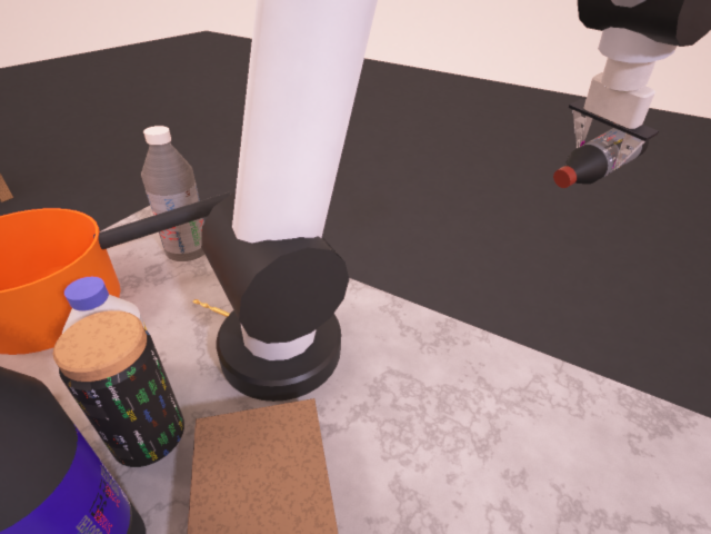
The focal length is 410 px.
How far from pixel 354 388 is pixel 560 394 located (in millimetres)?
235

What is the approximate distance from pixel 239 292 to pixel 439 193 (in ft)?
6.837

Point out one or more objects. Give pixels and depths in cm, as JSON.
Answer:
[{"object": "jar", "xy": [120, 386], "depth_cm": 30.8}, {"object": "bottle", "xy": [594, 159], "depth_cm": 59.9}]

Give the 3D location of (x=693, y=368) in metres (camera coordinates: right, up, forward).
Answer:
(1.162, -0.349, 1.401)

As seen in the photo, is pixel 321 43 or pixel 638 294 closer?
pixel 321 43

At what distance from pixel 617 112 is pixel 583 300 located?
1.274 m

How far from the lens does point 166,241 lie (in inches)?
23.57

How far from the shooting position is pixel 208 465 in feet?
1.117

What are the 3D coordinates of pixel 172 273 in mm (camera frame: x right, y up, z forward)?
(-267, -9, 596)

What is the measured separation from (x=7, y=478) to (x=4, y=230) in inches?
18.29

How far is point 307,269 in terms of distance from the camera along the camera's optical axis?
1.169ft

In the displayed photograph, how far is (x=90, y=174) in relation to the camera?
2278 millimetres

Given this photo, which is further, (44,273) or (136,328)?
(44,273)

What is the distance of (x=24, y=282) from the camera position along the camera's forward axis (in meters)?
0.562

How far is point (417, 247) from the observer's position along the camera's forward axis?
1.878 metres

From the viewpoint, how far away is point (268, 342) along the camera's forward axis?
15.08 inches

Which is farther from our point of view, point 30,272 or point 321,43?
point 30,272

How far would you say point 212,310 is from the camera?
538 millimetres
